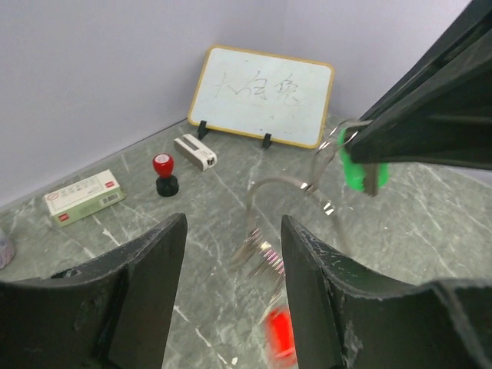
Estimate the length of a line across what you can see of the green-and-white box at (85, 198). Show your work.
Real span ≈ 5.7 cm
Opposite edges: (78, 182), (91, 213)
Apparent span = √((91 − 78)² + (213 − 182)²) = 34 px
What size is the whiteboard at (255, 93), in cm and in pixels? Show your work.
Real span ≈ 29.9 cm
Opposite edges: (198, 82), (327, 108)
Apparent span = √((327 − 198)² + (108 − 82)²) = 132 px
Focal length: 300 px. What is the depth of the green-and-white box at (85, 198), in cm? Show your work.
Depth = focal length × real span / apparent span = 300 × 5.7 / 34 = 50.3 cm
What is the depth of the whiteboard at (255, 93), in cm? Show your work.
Depth = focal length × real span / apparent span = 300 × 29.9 / 132 = 68.0 cm
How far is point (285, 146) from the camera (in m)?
0.679
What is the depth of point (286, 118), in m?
0.662
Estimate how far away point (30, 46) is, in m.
0.454
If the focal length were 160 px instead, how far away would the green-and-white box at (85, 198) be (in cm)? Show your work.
Depth = focal length × real span / apparent span = 160 × 5.7 / 34 = 26.8 cm
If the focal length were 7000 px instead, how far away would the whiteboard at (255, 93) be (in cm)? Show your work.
Depth = focal length × real span / apparent span = 7000 × 29.9 / 132 = 1585.6 cm
